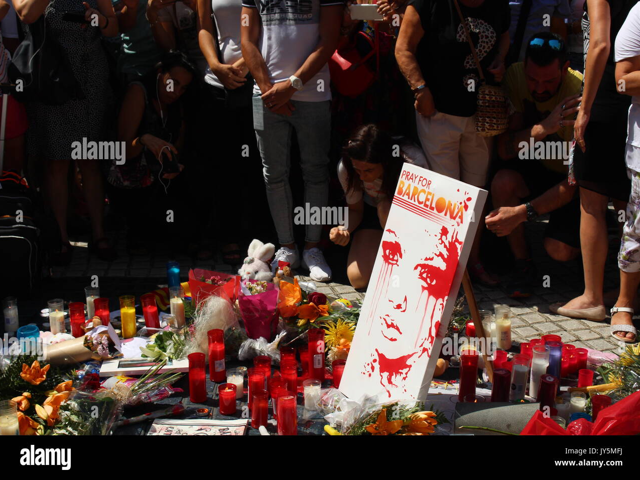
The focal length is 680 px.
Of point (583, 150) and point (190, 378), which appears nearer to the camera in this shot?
point (190, 378)

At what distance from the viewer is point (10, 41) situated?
5.18 m

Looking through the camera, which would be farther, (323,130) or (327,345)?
(323,130)

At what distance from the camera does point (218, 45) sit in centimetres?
536

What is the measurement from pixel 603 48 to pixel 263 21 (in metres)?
2.30

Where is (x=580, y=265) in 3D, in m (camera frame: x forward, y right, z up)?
(4.98, 1.90, -0.19)

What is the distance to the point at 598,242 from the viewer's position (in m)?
4.35

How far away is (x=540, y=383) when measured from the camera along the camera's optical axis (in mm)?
3227

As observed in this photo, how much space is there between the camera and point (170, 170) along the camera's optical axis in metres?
5.36

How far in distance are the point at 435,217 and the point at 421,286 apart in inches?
12.5

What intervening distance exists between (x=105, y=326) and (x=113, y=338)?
0.37 ft

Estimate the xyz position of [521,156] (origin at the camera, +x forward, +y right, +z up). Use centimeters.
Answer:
(473, 140, 58)

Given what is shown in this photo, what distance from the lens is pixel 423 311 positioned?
3046mm

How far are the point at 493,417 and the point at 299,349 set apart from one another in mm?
1327

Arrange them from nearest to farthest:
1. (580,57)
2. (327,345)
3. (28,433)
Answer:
(28,433)
(327,345)
(580,57)

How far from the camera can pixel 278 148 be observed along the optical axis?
199 inches

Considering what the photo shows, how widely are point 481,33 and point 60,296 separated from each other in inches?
135

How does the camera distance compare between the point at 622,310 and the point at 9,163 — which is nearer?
the point at 622,310

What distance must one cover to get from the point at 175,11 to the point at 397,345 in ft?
11.7

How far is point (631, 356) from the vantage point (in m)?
3.31

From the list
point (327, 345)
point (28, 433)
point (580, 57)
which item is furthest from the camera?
point (580, 57)

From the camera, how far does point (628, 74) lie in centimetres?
386

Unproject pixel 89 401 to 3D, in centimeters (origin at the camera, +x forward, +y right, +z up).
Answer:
(303, -103, -72)
